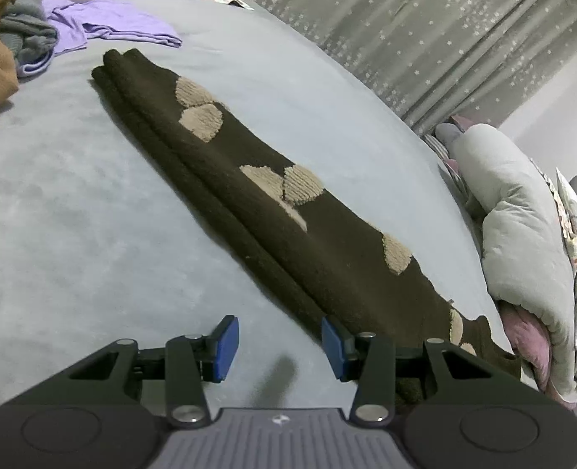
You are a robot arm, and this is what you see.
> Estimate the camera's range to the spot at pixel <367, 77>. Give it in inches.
82.5 in
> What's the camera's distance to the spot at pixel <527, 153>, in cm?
182.9 cm
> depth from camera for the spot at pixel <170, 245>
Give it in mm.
182 mm
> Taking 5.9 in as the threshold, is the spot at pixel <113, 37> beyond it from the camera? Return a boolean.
True
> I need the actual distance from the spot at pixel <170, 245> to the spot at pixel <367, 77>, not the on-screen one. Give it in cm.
234.9 cm
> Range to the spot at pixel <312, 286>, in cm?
20.1 cm
